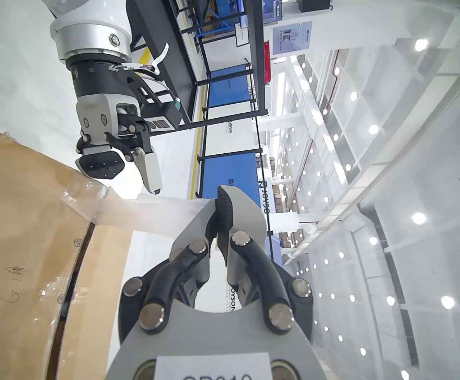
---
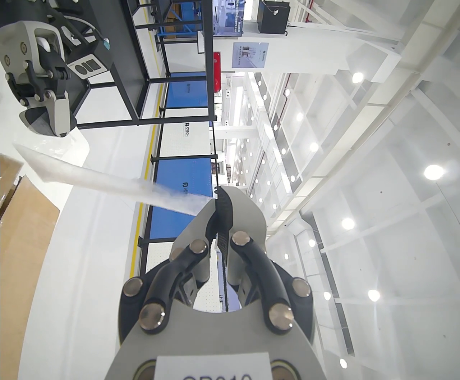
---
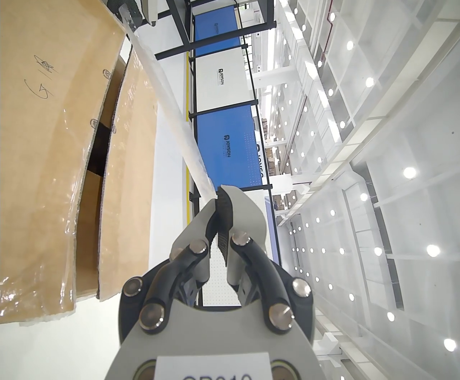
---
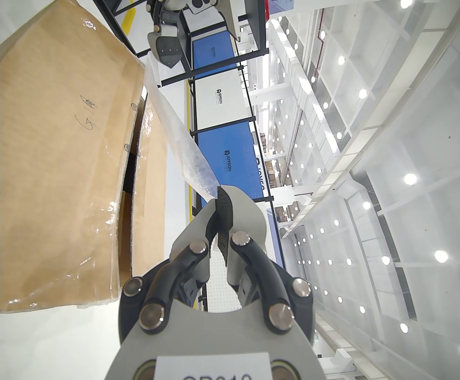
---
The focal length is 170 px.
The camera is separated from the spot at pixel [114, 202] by 17.9 centimetres.
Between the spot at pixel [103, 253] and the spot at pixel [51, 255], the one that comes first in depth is the spot at pixel [51, 255].
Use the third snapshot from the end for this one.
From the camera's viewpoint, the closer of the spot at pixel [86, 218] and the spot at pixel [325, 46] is the spot at pixel [86, 218].
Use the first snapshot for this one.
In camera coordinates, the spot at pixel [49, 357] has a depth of 18.0 centimetres.
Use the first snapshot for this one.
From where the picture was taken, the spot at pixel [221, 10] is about 224.2 centimetres away.
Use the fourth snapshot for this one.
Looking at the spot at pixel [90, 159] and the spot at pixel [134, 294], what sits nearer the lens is the spot at pixel [134, 294].
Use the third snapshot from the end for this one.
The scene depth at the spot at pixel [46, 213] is 29.2 centimetres.
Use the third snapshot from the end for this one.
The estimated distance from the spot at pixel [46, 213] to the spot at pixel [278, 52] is 370.8 centimetres.
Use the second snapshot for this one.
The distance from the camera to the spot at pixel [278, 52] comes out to 277.4 centimetres.
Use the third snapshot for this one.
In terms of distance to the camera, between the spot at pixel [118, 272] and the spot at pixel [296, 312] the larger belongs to the spot at pixel [118, 272].
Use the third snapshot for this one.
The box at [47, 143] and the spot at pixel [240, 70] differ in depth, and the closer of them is the box at [47, 143].
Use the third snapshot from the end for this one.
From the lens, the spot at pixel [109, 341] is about 161.1 centimetres away.
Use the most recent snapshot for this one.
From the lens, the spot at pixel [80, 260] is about 14.2 centimetres away.
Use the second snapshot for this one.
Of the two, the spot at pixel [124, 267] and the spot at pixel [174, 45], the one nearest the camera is the spot at pixel [124, 267].
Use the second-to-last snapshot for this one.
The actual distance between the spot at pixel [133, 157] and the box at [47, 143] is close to 10.2 centimetres.
